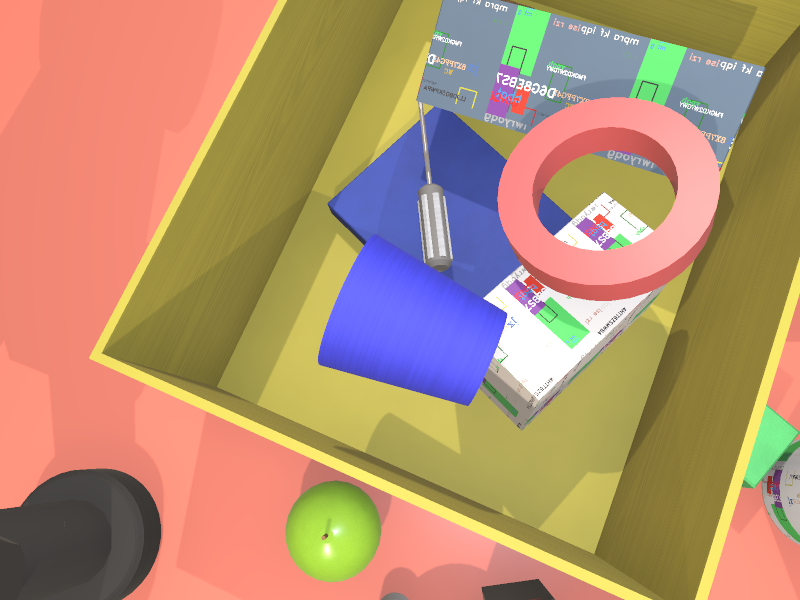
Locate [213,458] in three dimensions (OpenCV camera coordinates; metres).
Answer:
(-0.135, 0.115, 0.462)

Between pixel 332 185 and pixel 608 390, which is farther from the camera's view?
pixel 332 185

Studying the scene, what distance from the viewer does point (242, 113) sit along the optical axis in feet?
1.149

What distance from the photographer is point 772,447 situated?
39.8 centimetres

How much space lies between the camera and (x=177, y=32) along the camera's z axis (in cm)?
54.7

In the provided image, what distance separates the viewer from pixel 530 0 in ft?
1.743

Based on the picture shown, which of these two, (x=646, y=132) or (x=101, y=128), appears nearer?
(x=646, y=132)

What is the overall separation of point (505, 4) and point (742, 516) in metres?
0.373

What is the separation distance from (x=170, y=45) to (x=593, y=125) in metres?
0.376

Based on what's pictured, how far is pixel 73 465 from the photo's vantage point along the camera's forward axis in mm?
466

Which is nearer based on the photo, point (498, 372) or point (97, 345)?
point (97, 345)

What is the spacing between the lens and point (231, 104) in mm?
336

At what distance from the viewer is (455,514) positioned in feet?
0.926

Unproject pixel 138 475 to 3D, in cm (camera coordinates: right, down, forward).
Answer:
(-19.0, 12.8, 46.2)

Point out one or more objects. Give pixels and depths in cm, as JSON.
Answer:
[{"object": "screwdriver", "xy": [433, 215], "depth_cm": 44.7}]

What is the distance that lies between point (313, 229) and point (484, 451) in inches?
8.31

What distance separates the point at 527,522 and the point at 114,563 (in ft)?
0.904

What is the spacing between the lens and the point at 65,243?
1.664ft
